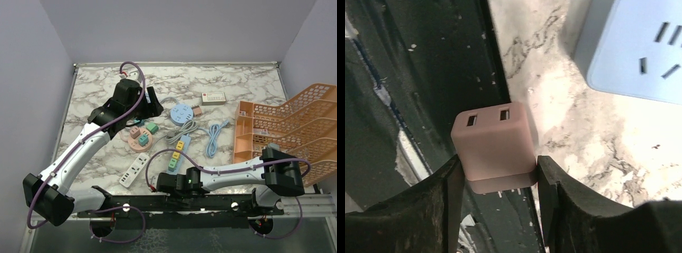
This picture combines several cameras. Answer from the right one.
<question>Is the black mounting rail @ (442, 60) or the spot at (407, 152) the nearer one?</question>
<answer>The black mounting rail @ (442, 60).</answer>
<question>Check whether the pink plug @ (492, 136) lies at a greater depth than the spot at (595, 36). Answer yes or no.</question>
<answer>Yes.</answer>
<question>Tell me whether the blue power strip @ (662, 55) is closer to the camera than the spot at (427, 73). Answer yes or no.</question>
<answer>Yes.</answer>
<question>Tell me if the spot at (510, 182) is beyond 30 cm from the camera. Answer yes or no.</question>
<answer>No.</answer>
